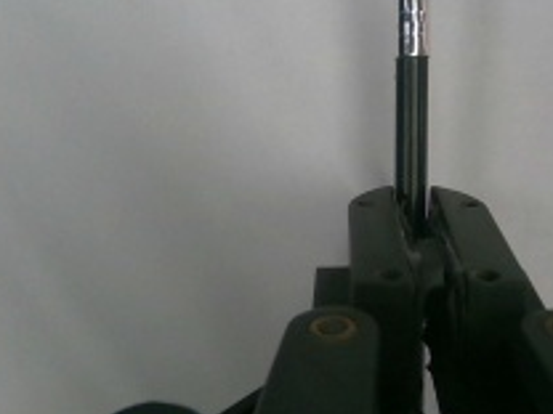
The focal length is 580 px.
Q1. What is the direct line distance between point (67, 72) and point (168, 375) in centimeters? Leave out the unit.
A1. 7.2

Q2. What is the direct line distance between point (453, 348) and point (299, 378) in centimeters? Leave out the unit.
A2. 2.5

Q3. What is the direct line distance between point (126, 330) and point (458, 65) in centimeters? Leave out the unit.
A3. 9.4

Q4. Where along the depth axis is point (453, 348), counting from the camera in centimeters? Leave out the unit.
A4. 7.7

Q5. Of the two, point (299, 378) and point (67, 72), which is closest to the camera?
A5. point (299, 378)

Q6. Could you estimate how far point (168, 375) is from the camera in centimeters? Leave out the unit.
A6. 13.2

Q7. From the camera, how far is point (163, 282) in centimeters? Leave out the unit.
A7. 13.3

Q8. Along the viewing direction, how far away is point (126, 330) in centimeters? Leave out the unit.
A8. 13.4

